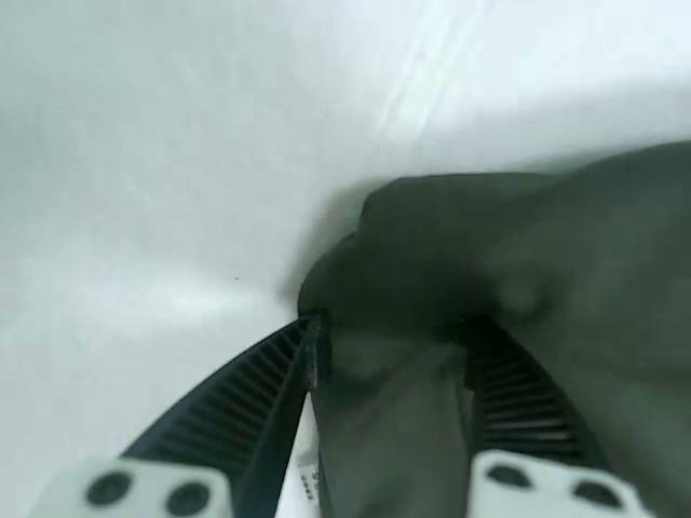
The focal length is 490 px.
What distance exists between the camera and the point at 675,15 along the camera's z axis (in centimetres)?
11.0

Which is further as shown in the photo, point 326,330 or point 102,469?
point 326,330

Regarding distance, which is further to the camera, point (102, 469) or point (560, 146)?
point (560, 146)

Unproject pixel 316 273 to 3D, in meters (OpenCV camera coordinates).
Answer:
(-0.010, 0.004, 0.126)

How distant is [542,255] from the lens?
11.9 centimetres

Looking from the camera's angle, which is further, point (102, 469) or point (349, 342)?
point (349, 342)

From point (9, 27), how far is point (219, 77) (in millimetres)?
46

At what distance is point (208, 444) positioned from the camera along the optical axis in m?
0.086

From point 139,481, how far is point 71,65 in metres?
0.089

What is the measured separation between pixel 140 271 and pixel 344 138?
2.41 inches

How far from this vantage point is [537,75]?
4.47 inches

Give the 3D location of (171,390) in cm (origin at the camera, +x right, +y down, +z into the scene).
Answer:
(-5.1, 3.6, 13.5)

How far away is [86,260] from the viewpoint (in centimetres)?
12.2

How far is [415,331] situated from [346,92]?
0.062 m

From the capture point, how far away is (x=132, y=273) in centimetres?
12.4

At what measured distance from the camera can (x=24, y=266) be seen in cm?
12.2

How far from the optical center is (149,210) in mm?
119

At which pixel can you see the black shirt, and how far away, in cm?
(540, 248), 11.9 cm
